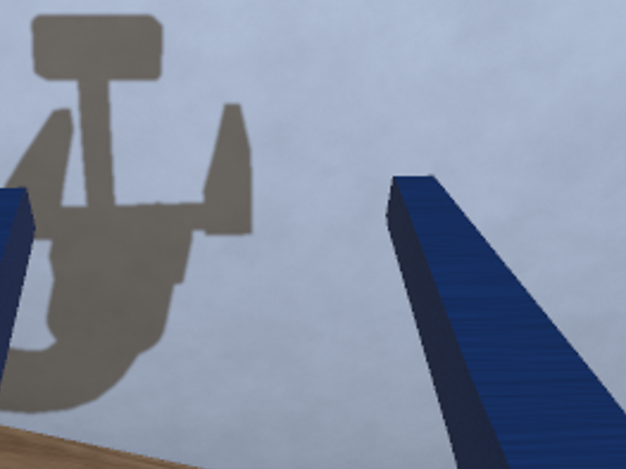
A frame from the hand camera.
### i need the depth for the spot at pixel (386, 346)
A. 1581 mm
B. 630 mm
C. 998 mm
B. 630 mm

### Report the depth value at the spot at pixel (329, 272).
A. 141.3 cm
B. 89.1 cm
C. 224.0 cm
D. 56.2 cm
D. 56.2 cm

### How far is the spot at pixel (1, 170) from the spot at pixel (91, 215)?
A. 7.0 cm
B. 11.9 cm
A. 7.0 cm

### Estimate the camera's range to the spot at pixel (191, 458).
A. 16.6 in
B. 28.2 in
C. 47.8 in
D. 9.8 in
B. 28.2 in

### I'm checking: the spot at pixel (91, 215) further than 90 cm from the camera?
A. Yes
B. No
B. No

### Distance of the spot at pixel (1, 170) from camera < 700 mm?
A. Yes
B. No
A. Yes

